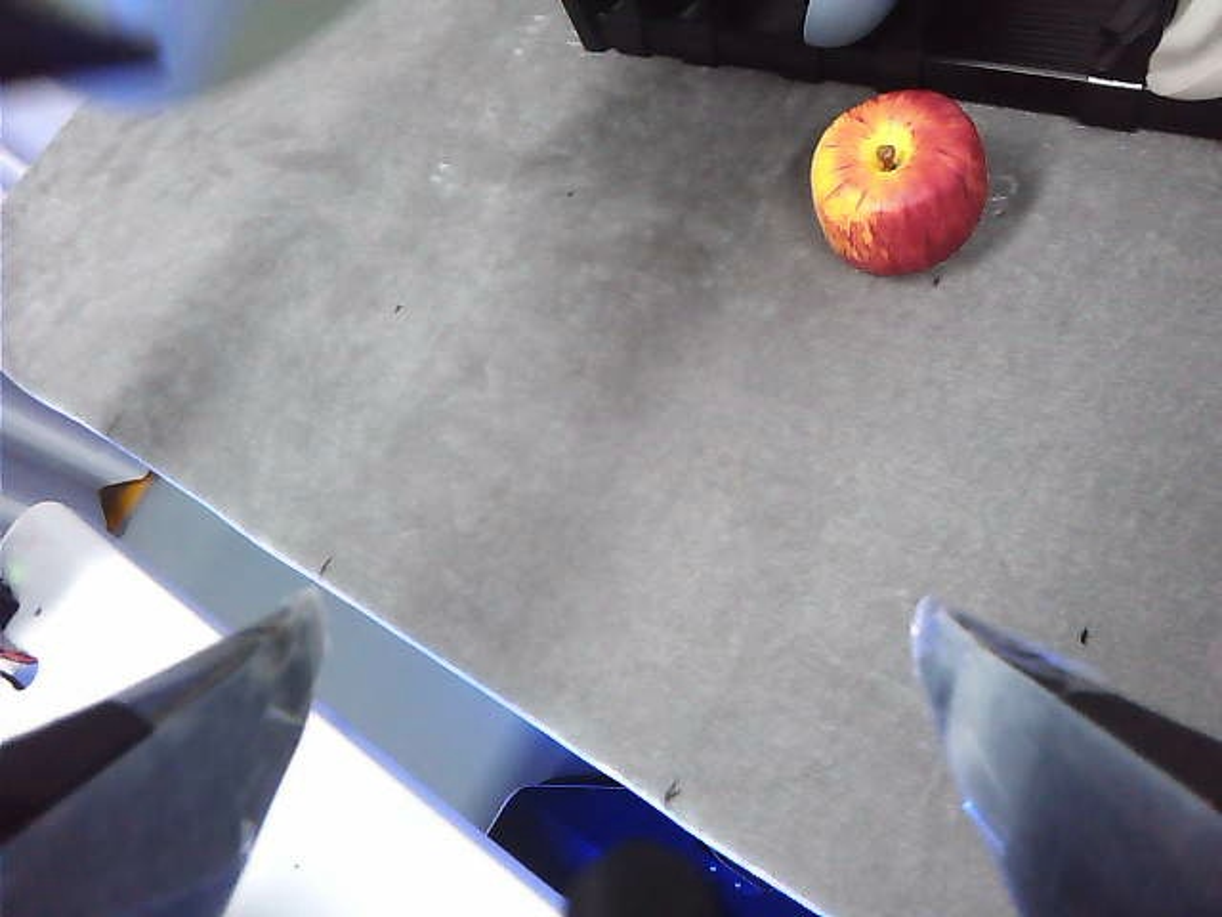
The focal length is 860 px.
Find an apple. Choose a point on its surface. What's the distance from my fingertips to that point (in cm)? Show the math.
Where the fingertips would meet: pixel (625, 622), depth ~ 13.4 cm
Apple: pixel (902, 163), depth ~ 34.5 cm
Ahead = object depth - fingertip depth = 34.5 - 13.4 = 21.1 cm
Right of the fingertips ~ 11.0 cm
Down from the fingertips ~ -14.3 cm
Distance = sqrt(ahead**2 + right**2 + down**2) = sqrt(21.1**2 + 11.0**2 + (-14.3)**2) = 27.8 cm
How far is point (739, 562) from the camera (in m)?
0.365
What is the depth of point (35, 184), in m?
0.738
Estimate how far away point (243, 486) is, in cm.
49.4
